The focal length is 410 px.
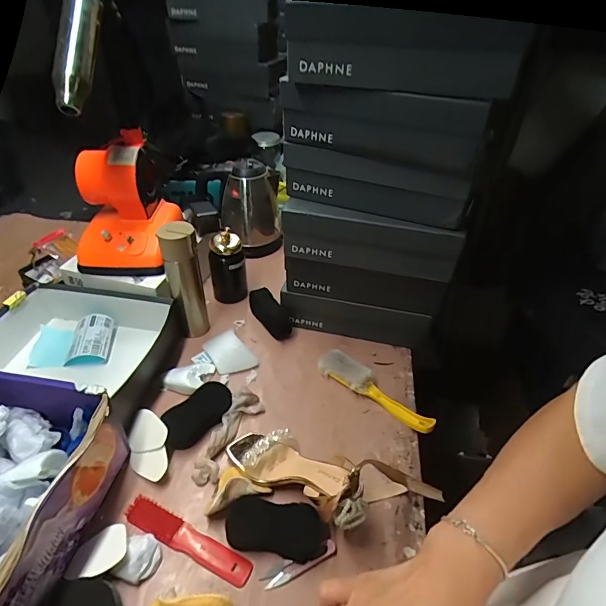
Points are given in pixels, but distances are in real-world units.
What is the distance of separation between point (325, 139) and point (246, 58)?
65.5cm

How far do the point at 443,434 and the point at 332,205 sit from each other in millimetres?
954

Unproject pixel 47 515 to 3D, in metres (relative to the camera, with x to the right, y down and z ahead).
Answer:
(-0.283, 0.235, 0.459)

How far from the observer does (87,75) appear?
23.80 inches

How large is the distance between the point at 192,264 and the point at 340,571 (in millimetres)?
532

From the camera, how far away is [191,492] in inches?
23.96

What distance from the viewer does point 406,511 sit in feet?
1.944

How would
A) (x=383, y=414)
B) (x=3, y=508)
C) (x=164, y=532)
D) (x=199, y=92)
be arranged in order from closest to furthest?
(x=3, y=508) → (x=164, y=532) → (x=383, y=414) → (x=199, y=92)

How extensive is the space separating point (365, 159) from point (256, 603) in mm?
608

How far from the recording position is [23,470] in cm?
50.6

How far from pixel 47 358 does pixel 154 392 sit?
23.2cm

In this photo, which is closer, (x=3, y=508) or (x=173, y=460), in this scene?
(x=3, y=508)

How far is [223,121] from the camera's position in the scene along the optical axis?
1.200 metres

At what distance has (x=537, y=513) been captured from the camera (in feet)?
1.102

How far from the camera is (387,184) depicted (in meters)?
0.629

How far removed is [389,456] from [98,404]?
1.425ft

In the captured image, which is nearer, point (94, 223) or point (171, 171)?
point (94, 223)

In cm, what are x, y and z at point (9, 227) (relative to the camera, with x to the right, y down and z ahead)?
(-83.5, -21.5, 117.9)

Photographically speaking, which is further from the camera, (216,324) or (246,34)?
(246,34)

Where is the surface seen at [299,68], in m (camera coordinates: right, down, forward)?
(-0.005, -0.307, 0.543)

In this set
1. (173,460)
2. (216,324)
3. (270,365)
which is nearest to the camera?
(173,460)

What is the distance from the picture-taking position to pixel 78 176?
0.781 meters

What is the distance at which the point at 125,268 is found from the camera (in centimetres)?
79.6
